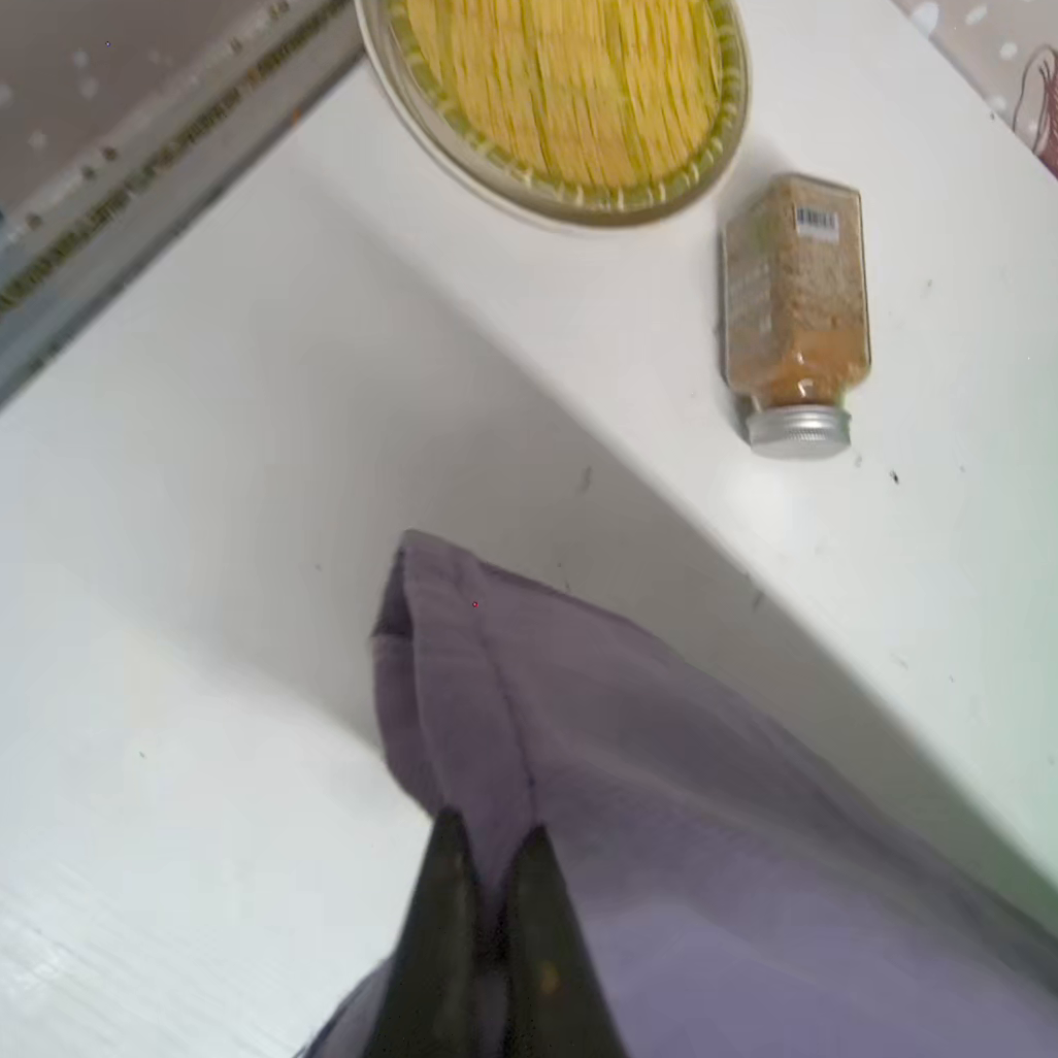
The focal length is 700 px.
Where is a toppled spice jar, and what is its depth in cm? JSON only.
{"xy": [792, 242], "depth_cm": 30.4}
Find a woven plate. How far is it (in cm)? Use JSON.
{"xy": [544, 6], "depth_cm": 33.3}
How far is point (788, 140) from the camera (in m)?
0.39
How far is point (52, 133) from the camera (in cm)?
28.7
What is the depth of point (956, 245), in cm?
41.1
